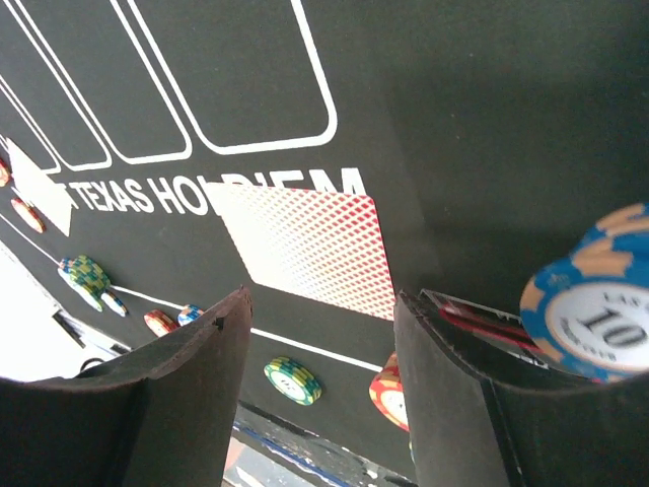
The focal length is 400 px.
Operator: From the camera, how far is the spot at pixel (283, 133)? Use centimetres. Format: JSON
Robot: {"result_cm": 13.7}
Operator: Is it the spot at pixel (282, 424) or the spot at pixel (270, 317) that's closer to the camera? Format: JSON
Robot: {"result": "spot at pixel (270, 317)"}
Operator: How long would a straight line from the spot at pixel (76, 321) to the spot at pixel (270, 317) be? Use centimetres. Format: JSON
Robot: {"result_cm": 60.0}
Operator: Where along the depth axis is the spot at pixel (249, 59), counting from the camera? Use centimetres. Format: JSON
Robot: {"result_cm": 12.5}
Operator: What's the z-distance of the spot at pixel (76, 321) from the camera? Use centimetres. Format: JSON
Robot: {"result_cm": 67.9}
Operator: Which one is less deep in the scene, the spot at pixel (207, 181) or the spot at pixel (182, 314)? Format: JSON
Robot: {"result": "spot at pixel (207, 181)"}
